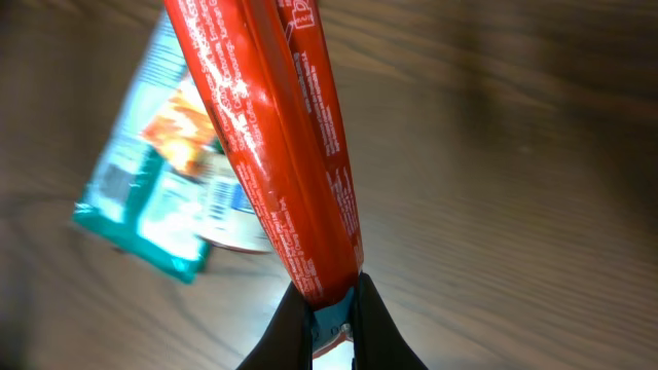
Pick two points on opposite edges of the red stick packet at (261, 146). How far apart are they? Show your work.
Actual span ~ 1.8 cm
Edge pixels: (229, 159), (313, 127)
Span in pixels = sqrt((313 - 229)**2 + (159 - 127)**2) = 90 px
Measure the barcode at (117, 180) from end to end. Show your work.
Actual span ~ 2.9 cm
Edge pixels: (109, 198), (123, 170)
Span in pixels = sqrt((123 - 109)**2 + (198 - 170)**2) = 31 px
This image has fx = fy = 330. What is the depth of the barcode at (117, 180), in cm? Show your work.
Distance = focal length * actual span / span in pixels = 330 * 2.9 / 31 = 30.9 cm
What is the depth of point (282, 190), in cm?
6.9
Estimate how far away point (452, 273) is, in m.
0.241
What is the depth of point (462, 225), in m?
0.243
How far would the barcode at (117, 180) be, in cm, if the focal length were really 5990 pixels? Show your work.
Distance = focal length * actual span / span in pixels = 5990 * 2.9 / 31 = 560.4 cm
